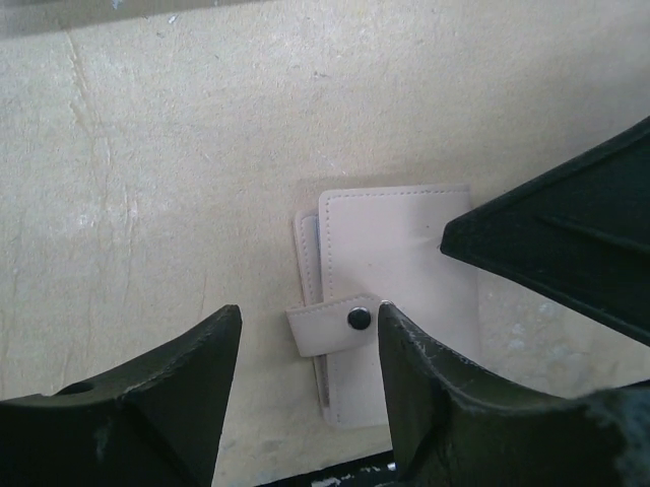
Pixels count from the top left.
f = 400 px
The camera sees the spot at pixel column 420, row 302 at a depth of 19.2 centimeters.
Depth-wise, of the spot at pixel column 126, row 89 and the spot at pixel column 563, row 239, the nearer is the spot at pixel column 563, row 239.
Given the spot at pixel column 336, row 124 and the spot at pixel column 492, row 380, the farther one from the lens is the spot at pixel column 336, row 124.
The distance from the camera to the spot at pixel column 284, row 16 comes out to 17.2 centimeters.
The estimated depth of the spot at pixel column 141, row 153 from the camera is 16.7 centimeters.
The segment joining the spot at pixel column 126, row 89 and the spot at pixel column 284, row 16 has a length of 7.5 centimeters.
